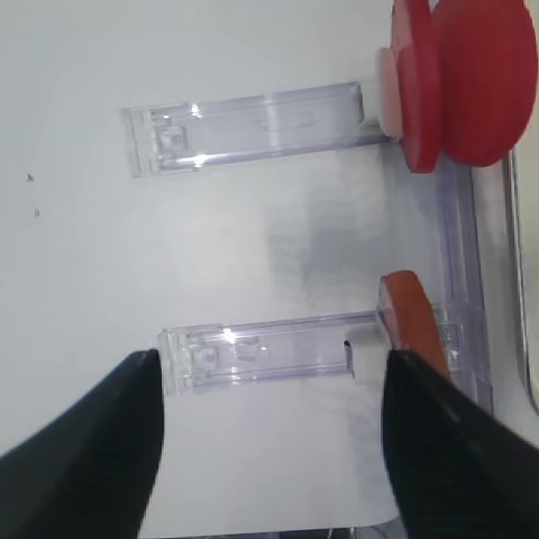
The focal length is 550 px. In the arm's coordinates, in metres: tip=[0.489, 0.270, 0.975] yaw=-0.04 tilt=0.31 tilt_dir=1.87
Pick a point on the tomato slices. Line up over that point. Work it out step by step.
Tomato slices: at (471, 79)
Where the gripper would land: (303, 266)
Error right in the picture ≈ 0.071 m
Error up in the picture ≈ 0.087 m
Picture right, in the arm's axes = (cos(yaw), sin(yaw)) = (cos(-0.04), sin(-0.04)) = (0.999, -0.040)
Picture up, in the arm's axes = (-sin(yaw), cos(yaw)) = (0.040, 0.999)
Move = error right × picture right + error up × picture up = 0.071 × (0.999, -0.040) + 0.087 × (0.040, 0.999) = (0.074, 0.084) m
New position = tip + move = (0.489, 0.270) + (0.074, 0.084) = (0.563, 0.354) m
Length of the move = √(0.074² + 0.084²) = 0.112 m
Already lined up (within 0.02 m)? 0.112 ≥ 0.02, so no
